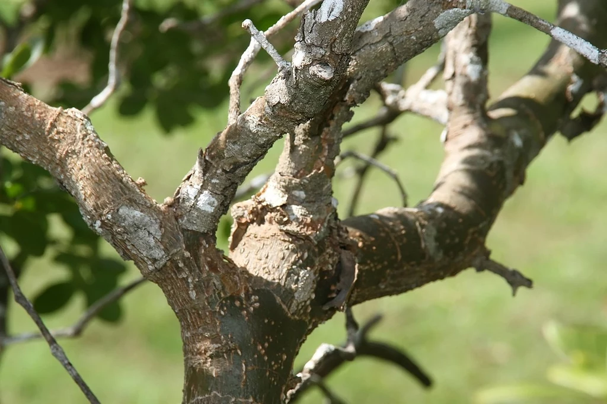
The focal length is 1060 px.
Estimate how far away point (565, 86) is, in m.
0.889
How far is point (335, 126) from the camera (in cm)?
72.0
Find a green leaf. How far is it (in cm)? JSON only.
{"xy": [53, 298], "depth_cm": 107.8}
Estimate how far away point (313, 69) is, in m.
0.636
